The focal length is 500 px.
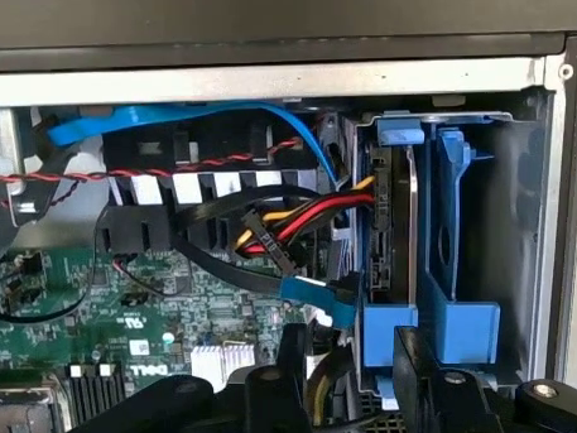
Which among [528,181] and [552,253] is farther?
[528,181]

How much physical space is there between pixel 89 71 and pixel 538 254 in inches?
6.97

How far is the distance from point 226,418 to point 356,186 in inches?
4.03

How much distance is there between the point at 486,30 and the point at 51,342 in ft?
1.146

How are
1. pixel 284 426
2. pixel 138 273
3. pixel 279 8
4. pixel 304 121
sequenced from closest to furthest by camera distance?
pixel 284 426
pixel 279 8
pixel 304 121
pixel 138 273

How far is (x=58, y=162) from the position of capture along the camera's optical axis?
217mm

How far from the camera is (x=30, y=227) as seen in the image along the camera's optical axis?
355mm

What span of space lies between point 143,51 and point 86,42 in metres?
0.019

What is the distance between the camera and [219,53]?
0.166 m

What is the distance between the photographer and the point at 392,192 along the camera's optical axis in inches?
7.61

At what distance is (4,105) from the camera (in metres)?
0.175

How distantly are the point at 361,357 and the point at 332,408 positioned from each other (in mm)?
129

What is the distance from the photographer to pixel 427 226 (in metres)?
0.229

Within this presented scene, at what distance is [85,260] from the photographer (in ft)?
1.150

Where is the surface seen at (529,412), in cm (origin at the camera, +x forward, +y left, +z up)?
(9.7, -4.8, -3.9)

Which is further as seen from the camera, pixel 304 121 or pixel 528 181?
pixel 304 121

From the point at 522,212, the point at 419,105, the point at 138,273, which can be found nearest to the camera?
the point at 419,105

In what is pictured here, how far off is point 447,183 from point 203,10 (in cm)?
12.4

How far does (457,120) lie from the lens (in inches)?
7.63

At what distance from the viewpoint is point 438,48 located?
162 mm

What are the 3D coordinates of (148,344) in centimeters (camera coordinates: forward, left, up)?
(36.4, 10.0, -9.1)

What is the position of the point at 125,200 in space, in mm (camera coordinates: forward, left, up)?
(258, 83, 9)
